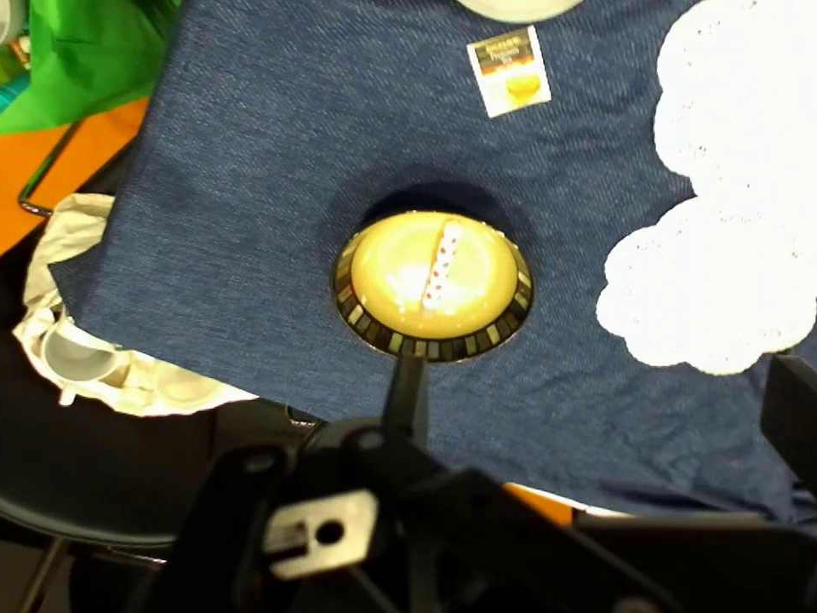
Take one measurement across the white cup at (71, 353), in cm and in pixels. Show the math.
Real size ≈ 8.5 cm
Edges: (51, 327), (93, 381)
Size in the image = √((93 − 51)² + (381 − 327)²) = 68 px
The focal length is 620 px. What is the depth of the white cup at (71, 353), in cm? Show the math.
Depth = focal length × real size ÷ size in the image = 620 × 8.5 ÷ 68 = 77.5 cm
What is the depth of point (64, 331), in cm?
79.8
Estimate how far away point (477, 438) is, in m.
0.863
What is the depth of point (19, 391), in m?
0.805
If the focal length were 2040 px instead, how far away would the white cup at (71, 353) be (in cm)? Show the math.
Depth = focal length × real size ÷ size in the image = 2040 × 8.5 ÷ 68 = 255.0 cm
